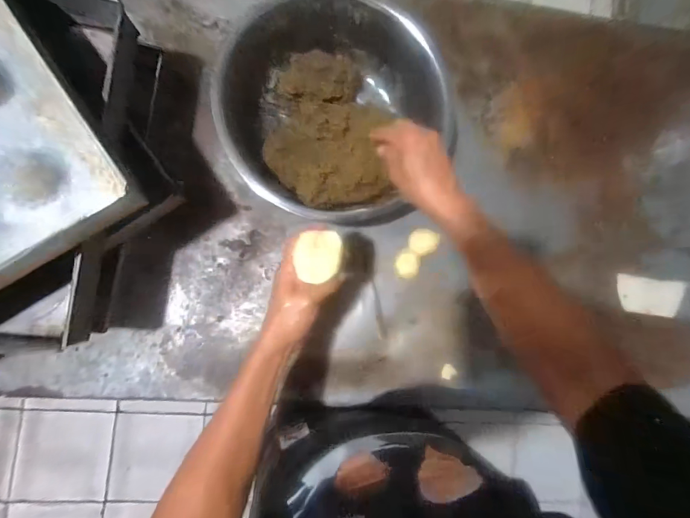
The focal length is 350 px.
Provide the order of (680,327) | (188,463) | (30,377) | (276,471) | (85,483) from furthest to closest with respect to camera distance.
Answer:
1. (85,483)
2. (680,327)
3. (30,377)
4. (276,471)
5. (188,463)

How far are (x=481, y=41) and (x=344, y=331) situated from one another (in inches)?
25.30

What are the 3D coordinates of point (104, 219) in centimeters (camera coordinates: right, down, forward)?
(-27.6, -4.6, 41.7)

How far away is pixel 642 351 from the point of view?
71.5cm

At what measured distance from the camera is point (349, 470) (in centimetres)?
34.9

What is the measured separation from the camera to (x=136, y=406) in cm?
132.4

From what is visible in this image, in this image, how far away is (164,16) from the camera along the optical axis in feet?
2.13

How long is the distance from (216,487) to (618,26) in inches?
37.94

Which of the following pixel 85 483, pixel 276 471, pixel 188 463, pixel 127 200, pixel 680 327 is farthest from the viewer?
pixel 85 483

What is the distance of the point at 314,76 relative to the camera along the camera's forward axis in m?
0.60

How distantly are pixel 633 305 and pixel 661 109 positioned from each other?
0.40 metres

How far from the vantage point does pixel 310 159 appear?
54.1cm

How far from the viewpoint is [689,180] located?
698mm

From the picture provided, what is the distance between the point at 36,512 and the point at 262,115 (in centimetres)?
168.6

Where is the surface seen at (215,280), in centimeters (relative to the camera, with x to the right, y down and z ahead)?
(-22.6, 3.8, 62.8)

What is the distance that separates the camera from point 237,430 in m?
0.39

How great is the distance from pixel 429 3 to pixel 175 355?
0.84 metres

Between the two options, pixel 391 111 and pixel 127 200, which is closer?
pixel 127 200

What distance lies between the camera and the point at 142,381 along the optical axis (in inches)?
23.74

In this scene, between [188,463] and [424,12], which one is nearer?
[188,463]

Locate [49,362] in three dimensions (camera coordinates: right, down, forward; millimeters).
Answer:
(-471, 165, 586)

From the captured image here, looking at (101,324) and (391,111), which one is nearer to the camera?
(101,324)

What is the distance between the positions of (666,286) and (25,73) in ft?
3.54
